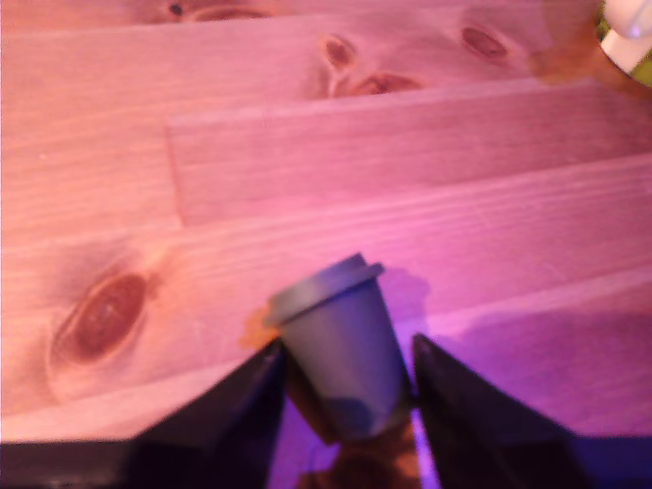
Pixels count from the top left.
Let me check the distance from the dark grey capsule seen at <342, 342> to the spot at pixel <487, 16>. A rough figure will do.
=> 182 mm
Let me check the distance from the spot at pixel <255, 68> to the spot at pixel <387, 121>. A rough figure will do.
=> 56 mm
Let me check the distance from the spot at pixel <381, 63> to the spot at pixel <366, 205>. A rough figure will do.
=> 70 mm
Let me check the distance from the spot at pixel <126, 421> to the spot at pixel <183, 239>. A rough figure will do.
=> 55 mm
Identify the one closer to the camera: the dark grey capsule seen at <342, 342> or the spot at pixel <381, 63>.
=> The dark grey capsule seen at <342, 342>
